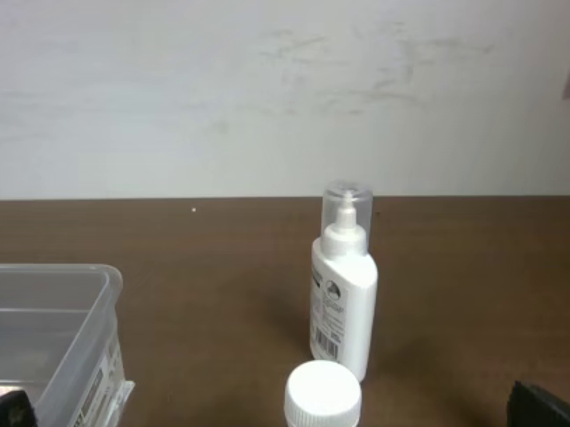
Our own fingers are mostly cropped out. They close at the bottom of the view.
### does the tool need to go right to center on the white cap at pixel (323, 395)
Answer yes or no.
yes

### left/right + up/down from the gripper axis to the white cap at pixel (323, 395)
right 2.7 cm and down 5.4 cm

